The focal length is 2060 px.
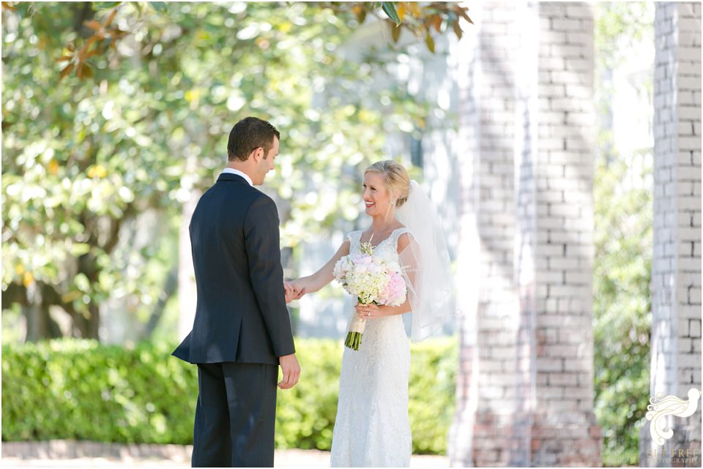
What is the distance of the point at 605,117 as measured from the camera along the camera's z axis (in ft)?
86.5

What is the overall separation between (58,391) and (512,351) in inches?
287

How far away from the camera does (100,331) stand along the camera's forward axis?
36.9 meters

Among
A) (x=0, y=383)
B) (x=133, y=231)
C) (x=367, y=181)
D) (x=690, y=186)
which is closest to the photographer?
(x=367, y=181)

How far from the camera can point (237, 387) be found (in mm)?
10453

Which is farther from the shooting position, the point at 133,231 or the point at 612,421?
the point at 133,231

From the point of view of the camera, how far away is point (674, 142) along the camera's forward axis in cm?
1709

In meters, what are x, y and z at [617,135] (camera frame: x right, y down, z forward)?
(3.34, -1.24, 25.80)

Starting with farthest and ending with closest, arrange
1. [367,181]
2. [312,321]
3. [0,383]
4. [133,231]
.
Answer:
[133,231] > [312,321] > [0,383] > [367,181]

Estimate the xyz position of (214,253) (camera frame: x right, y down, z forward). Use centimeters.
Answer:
(-70, 10, 1052)

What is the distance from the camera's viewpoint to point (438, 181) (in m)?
32.2

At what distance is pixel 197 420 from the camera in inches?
432

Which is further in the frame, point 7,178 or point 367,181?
point 7,178

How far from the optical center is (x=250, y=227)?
1040cm

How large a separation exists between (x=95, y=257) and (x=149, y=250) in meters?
2.78

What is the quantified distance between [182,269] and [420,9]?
11.9 meters

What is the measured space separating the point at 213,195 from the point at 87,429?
14401 millimetres

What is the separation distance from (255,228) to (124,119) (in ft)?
41.7

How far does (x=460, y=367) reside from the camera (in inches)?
804

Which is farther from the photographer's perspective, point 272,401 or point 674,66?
point 674,66

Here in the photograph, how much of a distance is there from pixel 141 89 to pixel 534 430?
7.71 metres

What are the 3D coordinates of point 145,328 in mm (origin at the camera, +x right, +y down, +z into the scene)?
(-6592, 3021, 65812)

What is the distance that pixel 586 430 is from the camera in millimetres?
18406
